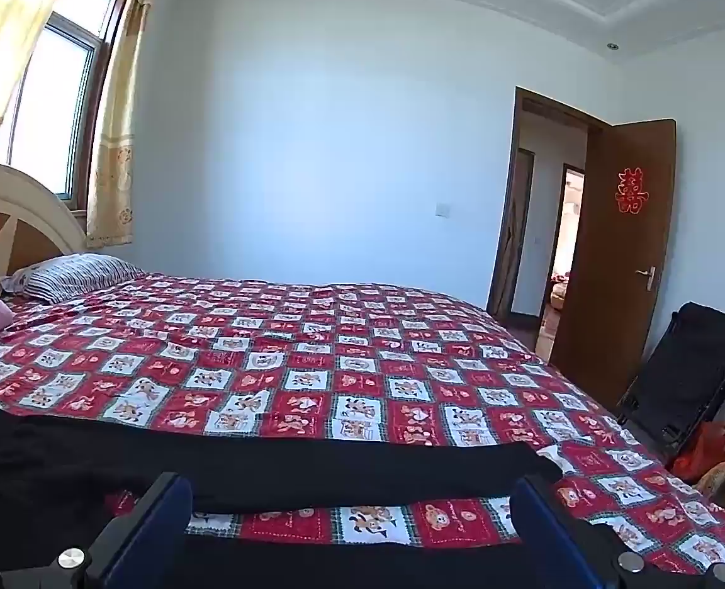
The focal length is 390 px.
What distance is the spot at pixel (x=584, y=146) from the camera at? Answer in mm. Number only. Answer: 4012
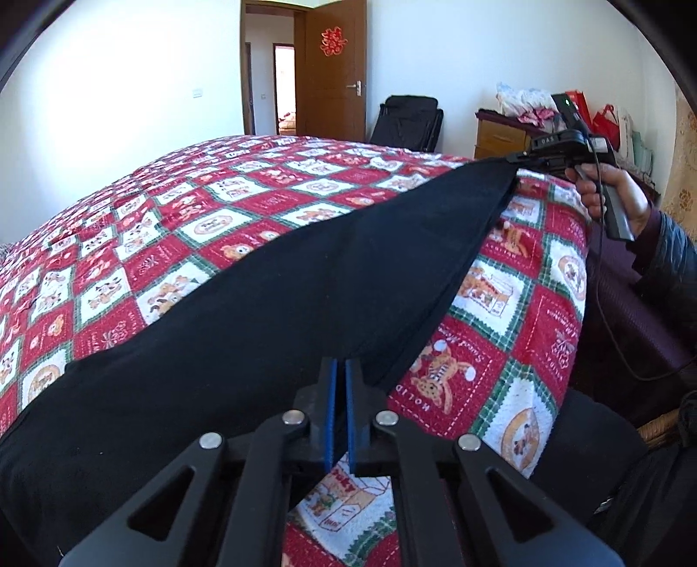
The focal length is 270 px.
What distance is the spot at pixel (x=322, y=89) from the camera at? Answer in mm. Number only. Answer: 2164
